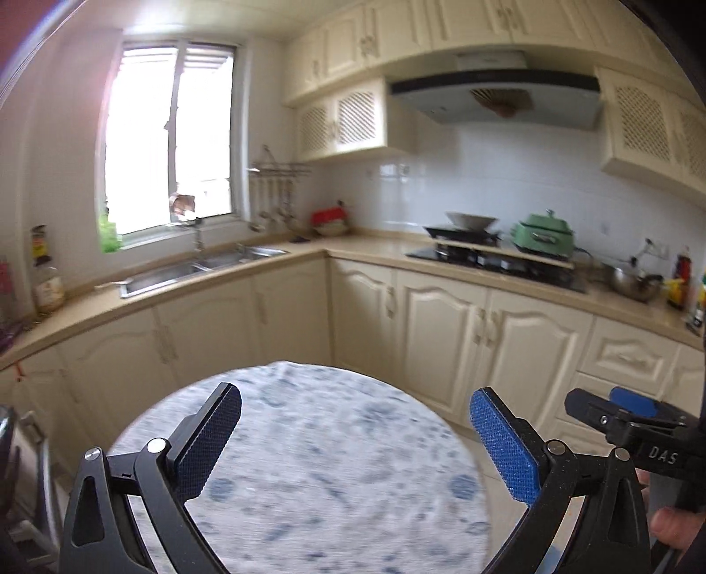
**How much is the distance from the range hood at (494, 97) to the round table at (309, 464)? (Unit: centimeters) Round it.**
141 centimeters

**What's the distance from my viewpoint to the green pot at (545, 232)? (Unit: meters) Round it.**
0.83 meters

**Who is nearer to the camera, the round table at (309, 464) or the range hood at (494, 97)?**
the round table

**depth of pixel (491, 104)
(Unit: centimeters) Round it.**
91 centimeters

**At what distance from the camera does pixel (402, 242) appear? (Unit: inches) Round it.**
59 inches

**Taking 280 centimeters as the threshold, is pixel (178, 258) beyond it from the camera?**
no

